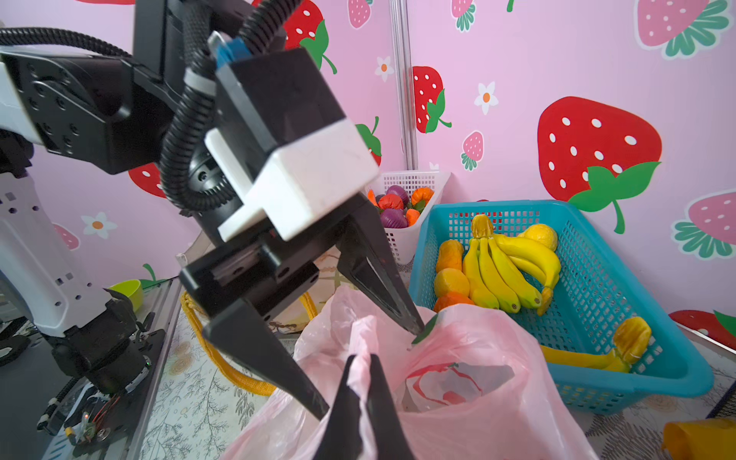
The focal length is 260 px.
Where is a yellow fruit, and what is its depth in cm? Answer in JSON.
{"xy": [450, 281], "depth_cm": 41.2}
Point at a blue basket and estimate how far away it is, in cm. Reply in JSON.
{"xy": [602, 294], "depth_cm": 33.9}
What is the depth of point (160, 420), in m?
0.374
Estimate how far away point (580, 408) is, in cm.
28.7
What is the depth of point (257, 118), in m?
0.065
